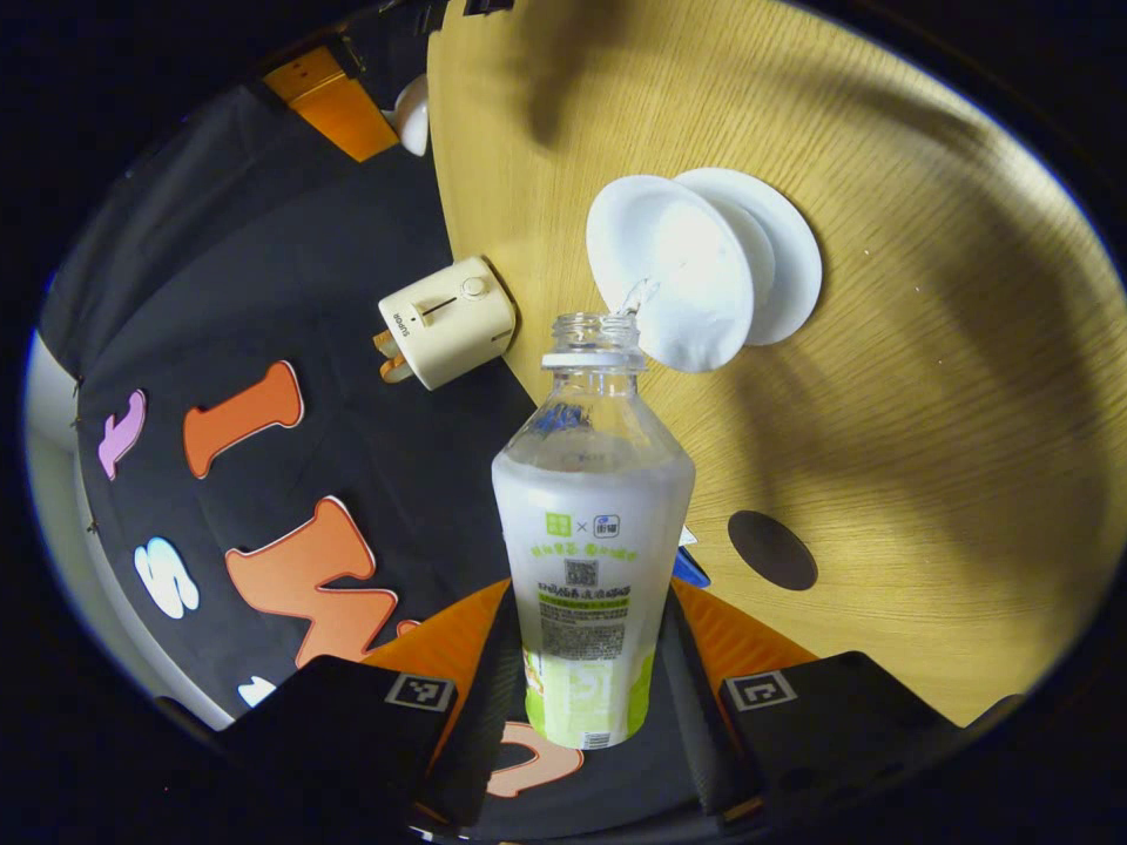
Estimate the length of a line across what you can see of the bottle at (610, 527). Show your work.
Actual size ≈ 5.1 cm
Endpoints: (506, 543), (685, 516)
Apparent size = √((685 - 506)² + (543 - 516)²) = 181 px
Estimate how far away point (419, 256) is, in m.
0.74
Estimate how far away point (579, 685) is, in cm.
10.4
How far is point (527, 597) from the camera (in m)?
0.10
